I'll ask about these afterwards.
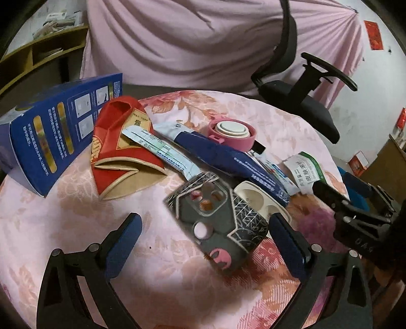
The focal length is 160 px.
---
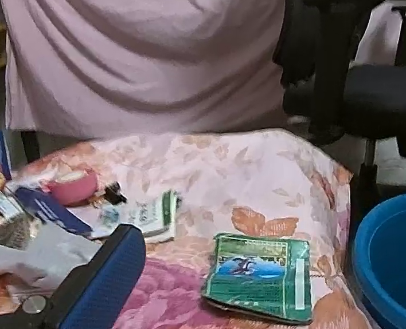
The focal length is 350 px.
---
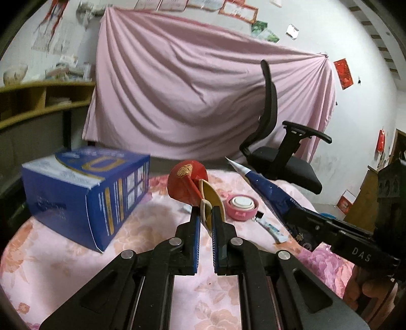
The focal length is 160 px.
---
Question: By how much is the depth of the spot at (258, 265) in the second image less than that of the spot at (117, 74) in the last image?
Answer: 0.531 m

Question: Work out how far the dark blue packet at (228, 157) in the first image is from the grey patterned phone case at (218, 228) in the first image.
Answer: ~0.064 m

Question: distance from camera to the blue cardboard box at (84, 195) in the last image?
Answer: ~0.099 m

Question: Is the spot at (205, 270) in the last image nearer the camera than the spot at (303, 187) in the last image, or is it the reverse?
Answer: the spot at (205, 270) in the last image

